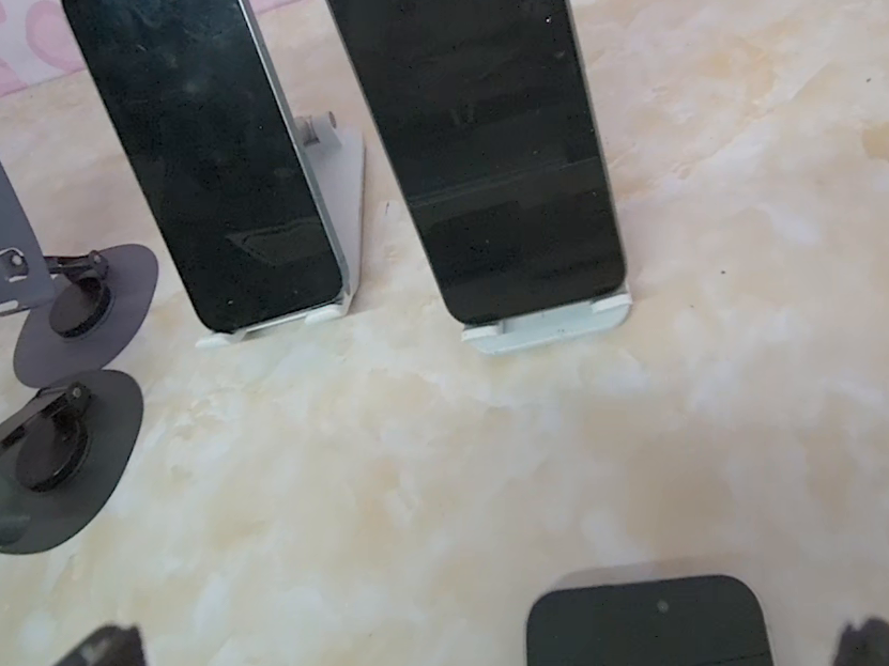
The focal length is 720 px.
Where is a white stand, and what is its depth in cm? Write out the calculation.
Location: (586, 316)
Opposite edges: (471, 345), (629, 306)
Size in the image = √((629 − 471)² + (345 − 306)²) = 163 px
Actual size ≈ 6.3 cm
Depth = focal length × actual size ÷ size in the image = 720 × 6.3 ÷ 163 = 27.8 cm
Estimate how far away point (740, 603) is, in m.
0.206
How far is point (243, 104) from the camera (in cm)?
28.3
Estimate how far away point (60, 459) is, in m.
0.322
